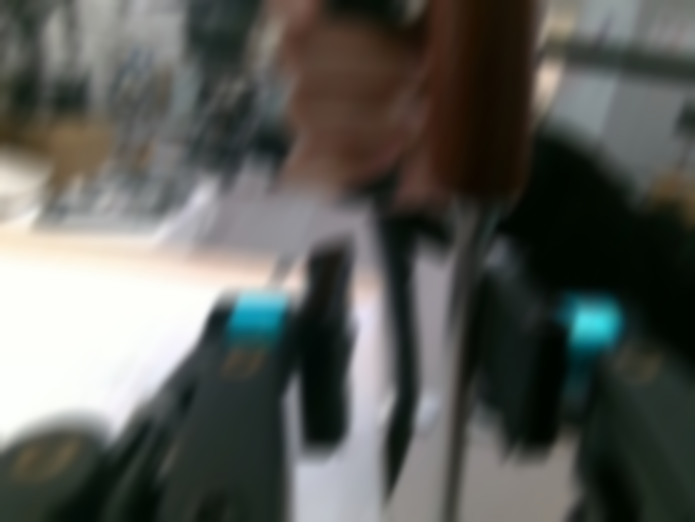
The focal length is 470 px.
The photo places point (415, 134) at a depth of 16.0 cm.
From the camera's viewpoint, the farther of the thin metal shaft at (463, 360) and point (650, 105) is point (650, 105).
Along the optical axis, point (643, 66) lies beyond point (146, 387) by 60.3 cm.
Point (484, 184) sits 7.8 cm from the camera.
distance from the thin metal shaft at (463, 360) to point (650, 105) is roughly 502.5 cm
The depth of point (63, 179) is 231.8 cm.
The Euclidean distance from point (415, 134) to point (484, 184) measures 8.7 cm.
